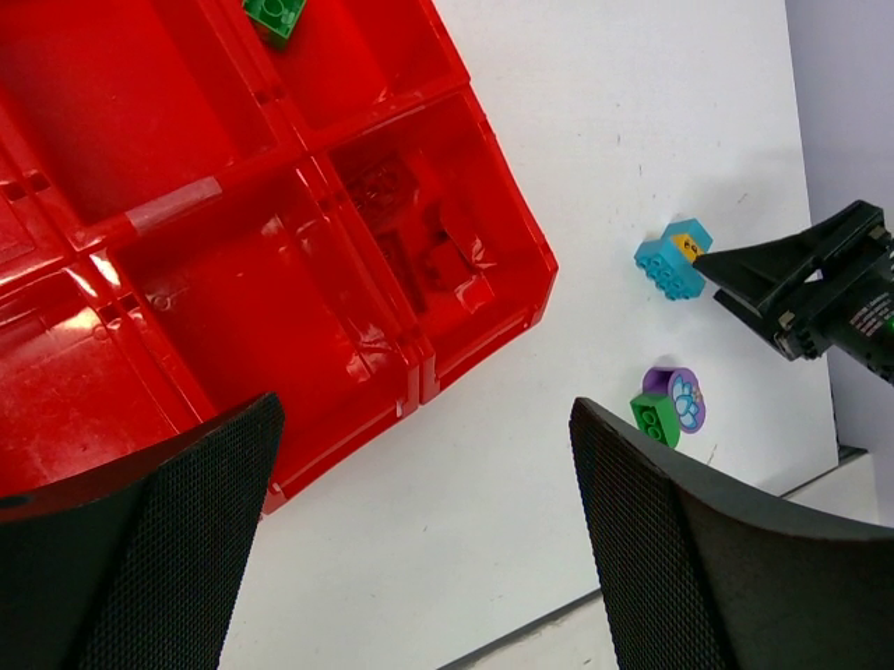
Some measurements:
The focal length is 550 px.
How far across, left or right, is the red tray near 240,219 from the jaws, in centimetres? left 12.2
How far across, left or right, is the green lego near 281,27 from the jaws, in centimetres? left 10.4
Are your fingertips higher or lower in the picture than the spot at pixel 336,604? higher
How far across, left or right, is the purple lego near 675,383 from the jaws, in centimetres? right 21.1
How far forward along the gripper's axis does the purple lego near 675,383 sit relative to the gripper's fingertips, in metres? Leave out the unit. 0.203
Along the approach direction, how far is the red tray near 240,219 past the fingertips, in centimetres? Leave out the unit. 18.6
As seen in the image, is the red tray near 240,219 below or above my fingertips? above
